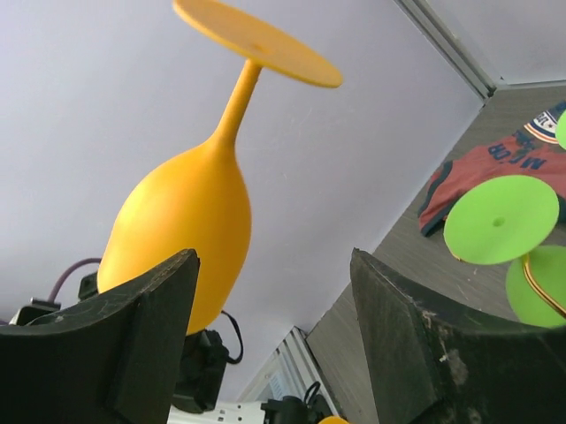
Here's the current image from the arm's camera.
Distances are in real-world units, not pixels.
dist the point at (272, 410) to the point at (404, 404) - 51.0 cm
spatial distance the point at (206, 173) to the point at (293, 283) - 69.2 cm
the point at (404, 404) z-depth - 8.8 cm
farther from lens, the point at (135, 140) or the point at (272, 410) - The point at (135, 140)
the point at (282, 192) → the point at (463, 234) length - 53.0 cm
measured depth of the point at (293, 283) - 84.0 cm
